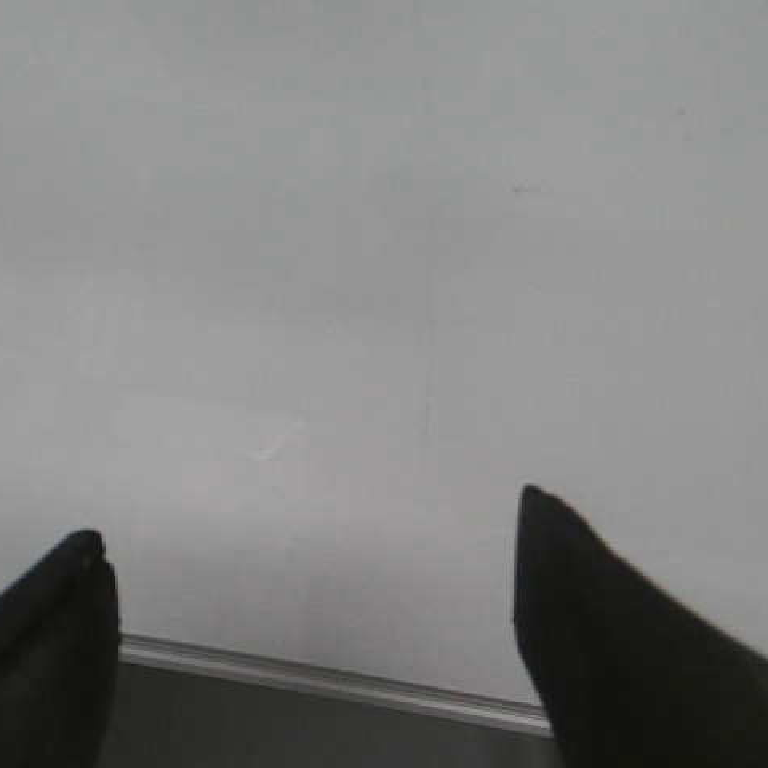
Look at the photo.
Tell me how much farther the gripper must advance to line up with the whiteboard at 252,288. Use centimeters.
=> Looks like 19.9 centimeters.
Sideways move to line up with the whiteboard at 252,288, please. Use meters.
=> Should be 0.025 meters to the left.
